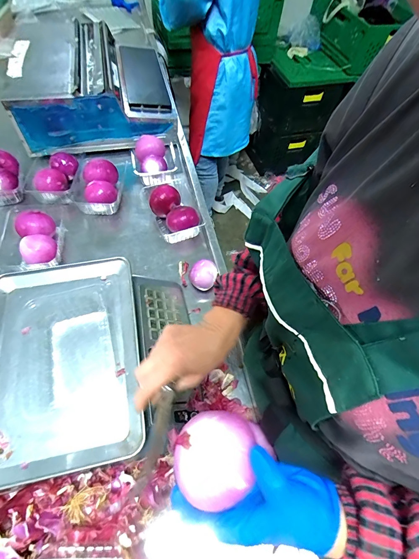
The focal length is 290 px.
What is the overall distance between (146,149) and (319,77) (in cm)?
152.8

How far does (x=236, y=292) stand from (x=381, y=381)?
219 millimetres

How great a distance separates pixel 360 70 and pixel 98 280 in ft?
6.560

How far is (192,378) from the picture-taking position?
1.191 ft

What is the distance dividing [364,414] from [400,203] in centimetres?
14.2

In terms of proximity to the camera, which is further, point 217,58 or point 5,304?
point 217,58

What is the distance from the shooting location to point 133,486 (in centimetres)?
41.0

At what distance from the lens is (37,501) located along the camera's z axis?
0.412 m

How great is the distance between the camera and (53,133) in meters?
0.828

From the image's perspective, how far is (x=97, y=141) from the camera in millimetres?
863

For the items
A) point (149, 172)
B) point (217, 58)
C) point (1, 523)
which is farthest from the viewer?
point (217, 58)

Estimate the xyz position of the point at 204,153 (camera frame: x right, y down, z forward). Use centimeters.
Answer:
(-2.2, -57.6, 133.4)

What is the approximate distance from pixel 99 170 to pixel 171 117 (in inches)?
12.12

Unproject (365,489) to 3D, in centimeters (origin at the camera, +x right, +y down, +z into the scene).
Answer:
(14.0, 18.7, 26.1)

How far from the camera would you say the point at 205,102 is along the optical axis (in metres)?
1.252

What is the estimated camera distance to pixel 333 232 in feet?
0.753

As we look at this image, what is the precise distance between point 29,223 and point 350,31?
2.156 m

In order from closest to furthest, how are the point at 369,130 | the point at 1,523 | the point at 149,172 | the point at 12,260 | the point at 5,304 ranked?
the point at 369,130, the point at 1,523, the point at 5,304, the point at 12,260, the point at 149,172

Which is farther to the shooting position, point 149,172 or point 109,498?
point 149,172

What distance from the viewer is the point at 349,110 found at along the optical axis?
0.765 ft

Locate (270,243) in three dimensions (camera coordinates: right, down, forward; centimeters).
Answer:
(6.3, -3.7, 30.2)

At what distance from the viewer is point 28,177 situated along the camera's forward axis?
775 millimetres
